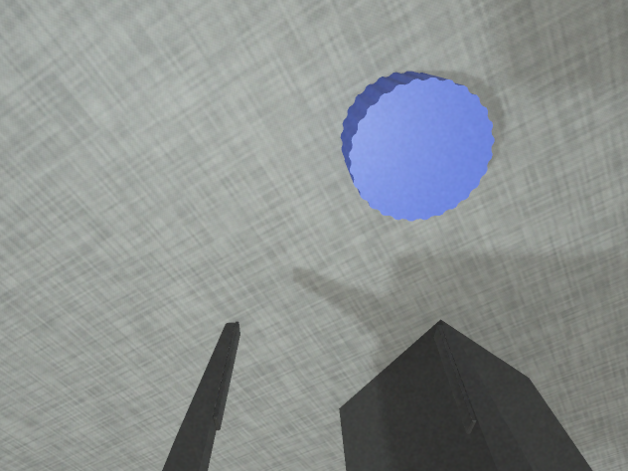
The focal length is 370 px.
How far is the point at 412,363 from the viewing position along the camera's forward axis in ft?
0.594

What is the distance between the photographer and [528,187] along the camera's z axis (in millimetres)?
152

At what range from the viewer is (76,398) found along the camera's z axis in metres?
0.198

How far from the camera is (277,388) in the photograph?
0.657 ft

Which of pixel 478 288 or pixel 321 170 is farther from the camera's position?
pixel 478 288

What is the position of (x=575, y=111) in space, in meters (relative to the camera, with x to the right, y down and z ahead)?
(0.097, -0.046, 0.139)

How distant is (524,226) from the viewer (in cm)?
16.1

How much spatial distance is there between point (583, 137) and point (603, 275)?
0.071 meters

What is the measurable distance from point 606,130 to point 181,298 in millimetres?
187

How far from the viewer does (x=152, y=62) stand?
0.413ft

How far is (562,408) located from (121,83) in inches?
10.81

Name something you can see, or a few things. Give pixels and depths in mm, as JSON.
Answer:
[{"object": "cap", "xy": [416, 144], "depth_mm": 116}]

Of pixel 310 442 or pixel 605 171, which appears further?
pixel 310 442

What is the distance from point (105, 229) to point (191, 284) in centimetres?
4.2

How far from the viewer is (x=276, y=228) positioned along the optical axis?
0.156 meters

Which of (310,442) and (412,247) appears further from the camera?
(310,442)

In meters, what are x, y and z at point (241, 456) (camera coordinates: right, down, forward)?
(-0.044, 0.133, 0.226)

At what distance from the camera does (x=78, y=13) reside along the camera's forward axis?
119mm
